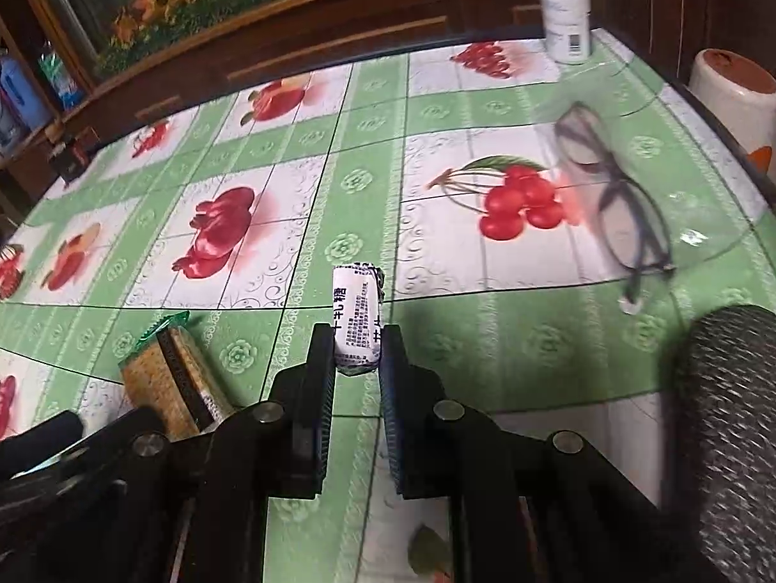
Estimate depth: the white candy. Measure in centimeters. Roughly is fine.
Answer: about 11 centimeters
